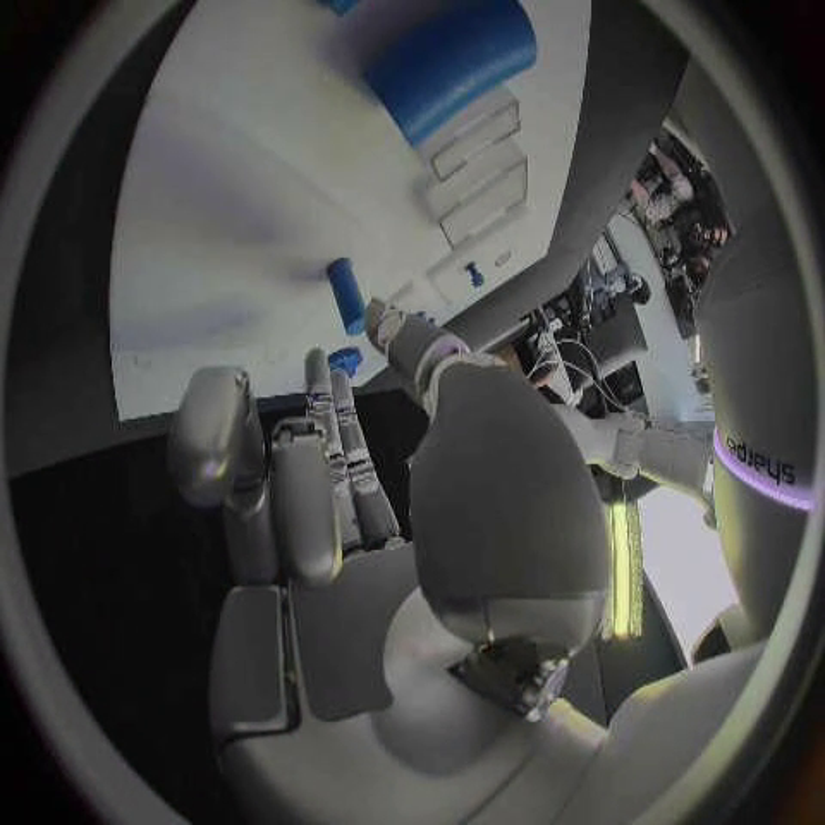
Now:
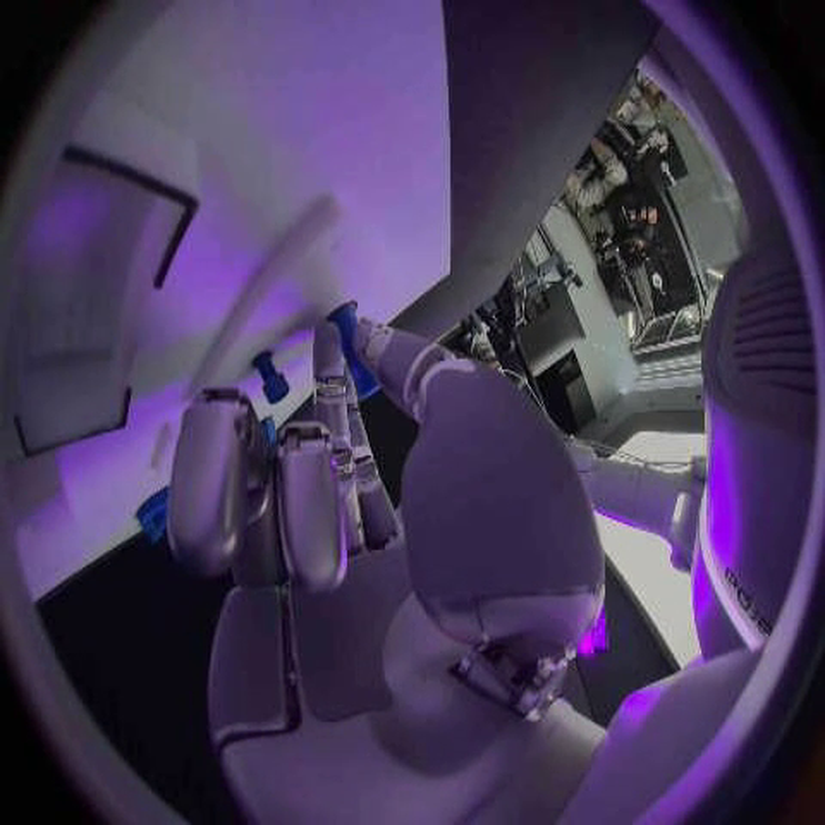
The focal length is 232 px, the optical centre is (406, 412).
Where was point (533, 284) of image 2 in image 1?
[600, 291]
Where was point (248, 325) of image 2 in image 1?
[481, 244]
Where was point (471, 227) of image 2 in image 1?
[562, 228]
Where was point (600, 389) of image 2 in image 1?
[659, 409]
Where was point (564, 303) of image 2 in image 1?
[630, 314]
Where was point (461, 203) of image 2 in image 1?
[560, 215]
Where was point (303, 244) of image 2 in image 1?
[510, 219]
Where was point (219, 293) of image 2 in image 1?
[484, 224]
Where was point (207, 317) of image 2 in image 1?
[474, 231]
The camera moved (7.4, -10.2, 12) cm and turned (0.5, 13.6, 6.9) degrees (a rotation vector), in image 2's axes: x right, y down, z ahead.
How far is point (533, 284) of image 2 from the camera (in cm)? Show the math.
In image 1: (600, 291)
Lens distortion: too large to triangulate
Estimated depth ≈ 123.0 cm
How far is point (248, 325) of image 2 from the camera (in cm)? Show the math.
In image 1: (481, 244)
Lens distortion: too large to triangulate
Estimated depth ≈ 8.1 cm
